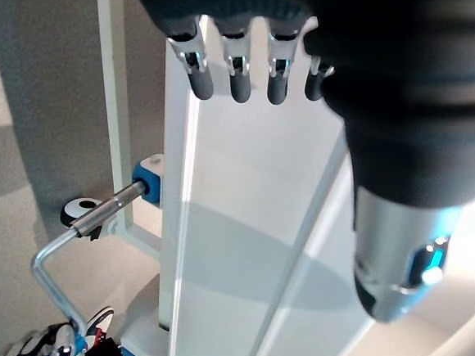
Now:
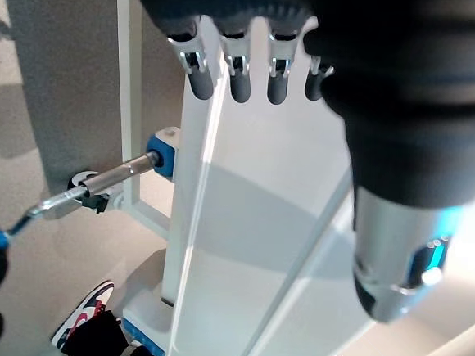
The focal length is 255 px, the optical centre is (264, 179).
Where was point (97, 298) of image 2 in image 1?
[97, 326]
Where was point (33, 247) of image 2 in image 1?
[28, 279]
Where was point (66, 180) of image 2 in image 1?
[59, 208]
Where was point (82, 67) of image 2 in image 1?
[70, 97]
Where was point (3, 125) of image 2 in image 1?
out of view
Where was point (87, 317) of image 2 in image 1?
[87, 347]
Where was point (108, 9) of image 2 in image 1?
[93, 40]
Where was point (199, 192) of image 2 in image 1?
[184, 218]
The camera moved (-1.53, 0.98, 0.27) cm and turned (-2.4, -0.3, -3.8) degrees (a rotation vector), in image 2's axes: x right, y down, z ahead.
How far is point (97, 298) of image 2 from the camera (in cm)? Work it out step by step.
Same point in image 1: (97, 326)
Lens distortion: small
Without the rotation = (97, 326) rotated by (2.4, 0.3, 3.8) degrees = (94, 301)
Shift in x = 94 - 97 = -3 px, too small to triangulate
Depth ~ 78.0 cm
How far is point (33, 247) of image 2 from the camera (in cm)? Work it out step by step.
Same point in image 1: (28, 279)
Lens distortion: small
Without the rotation = (28, 279) rotated by (2.4, 0.3, 3.8) degrees = (28, 251)
Shift in x = 28 - 33 = -5 px, too small to triangulate
Depth ~ 57.7 cm
